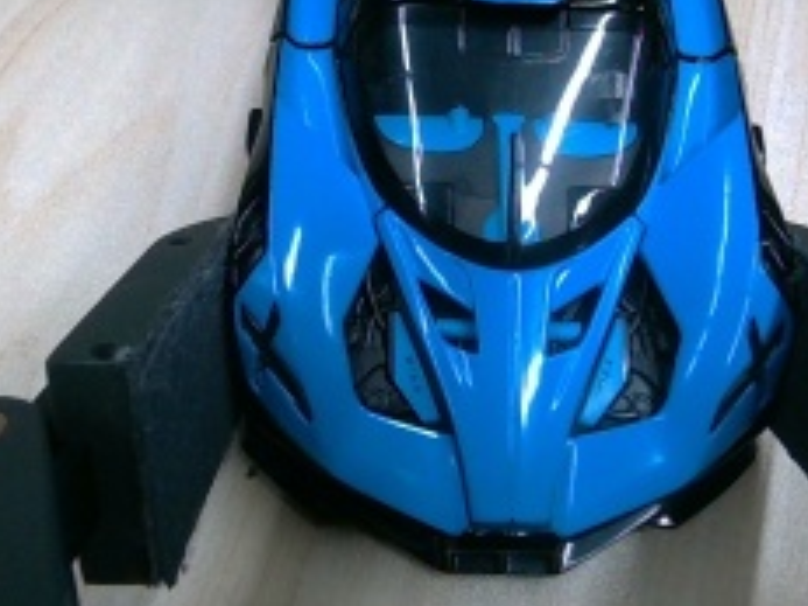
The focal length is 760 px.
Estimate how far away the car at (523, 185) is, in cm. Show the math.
Physical span ≈ 5.8 cm
Edge pixels: (246, 185), (767, 185)
Apparent span = 767 - 246 = 521 px
Depth = focal length * physical span / apparent span = 760 * 5.8 / 521 = 8.5 cm
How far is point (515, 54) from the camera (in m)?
0.085
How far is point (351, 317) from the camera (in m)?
0.078
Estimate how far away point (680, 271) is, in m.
0.087
